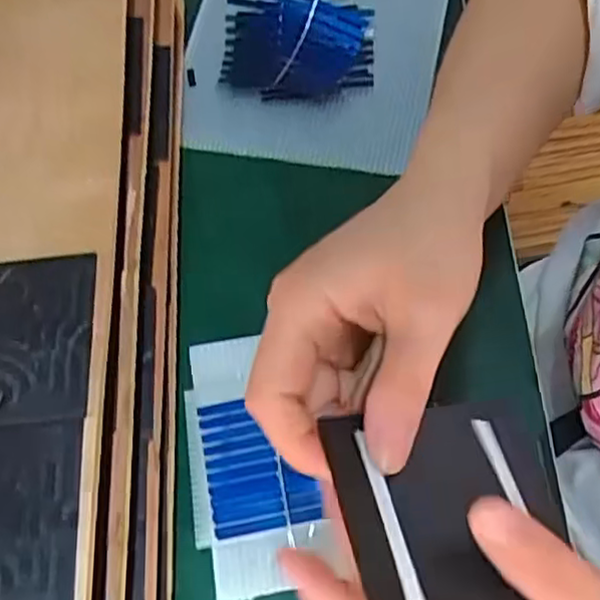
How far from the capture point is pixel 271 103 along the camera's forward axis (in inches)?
17.07

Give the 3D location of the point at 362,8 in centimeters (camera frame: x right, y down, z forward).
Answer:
(4.1, -18.2, 45.0)

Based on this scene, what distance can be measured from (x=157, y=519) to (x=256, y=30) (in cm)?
31.0

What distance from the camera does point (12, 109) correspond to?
0.368 m

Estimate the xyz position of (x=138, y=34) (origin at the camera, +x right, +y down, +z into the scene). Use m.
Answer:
(-0.088, -0.144, 0.398)

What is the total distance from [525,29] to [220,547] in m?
0.286

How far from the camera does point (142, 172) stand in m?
0.367

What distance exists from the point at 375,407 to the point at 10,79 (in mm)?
269

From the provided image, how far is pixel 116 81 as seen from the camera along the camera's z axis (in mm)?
368

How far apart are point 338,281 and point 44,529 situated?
15.3 cm

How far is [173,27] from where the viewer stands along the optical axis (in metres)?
0.438

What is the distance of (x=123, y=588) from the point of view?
0.283 metres

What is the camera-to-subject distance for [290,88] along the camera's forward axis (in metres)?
0.434

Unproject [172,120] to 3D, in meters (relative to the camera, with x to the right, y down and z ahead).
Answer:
(-0.075, -0.104, 0.420)

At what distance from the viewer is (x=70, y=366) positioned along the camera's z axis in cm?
29.6

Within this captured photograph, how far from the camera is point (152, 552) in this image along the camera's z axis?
30.9 cm
